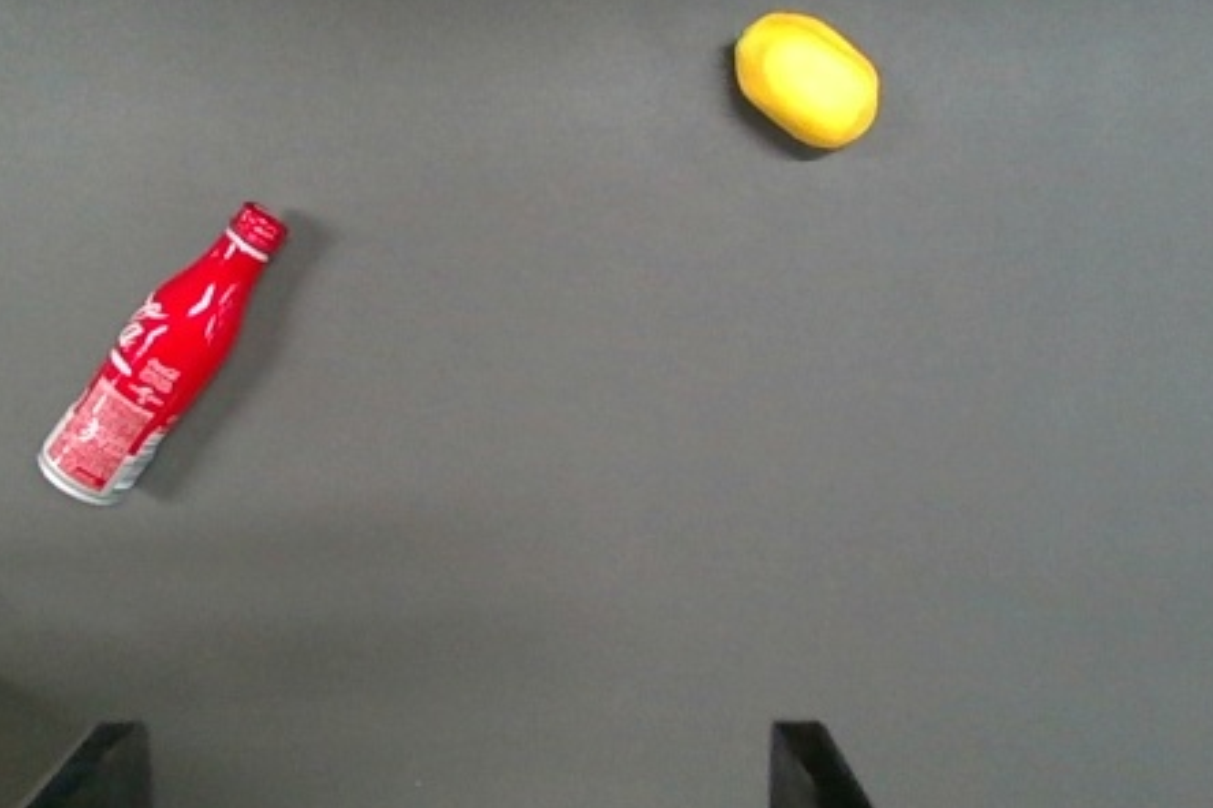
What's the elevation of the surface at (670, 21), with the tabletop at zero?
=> 0.0cm.
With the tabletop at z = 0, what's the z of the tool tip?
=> 45.5cm.
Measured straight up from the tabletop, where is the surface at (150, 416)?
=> 4.5cm.
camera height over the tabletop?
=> 60.0cm.
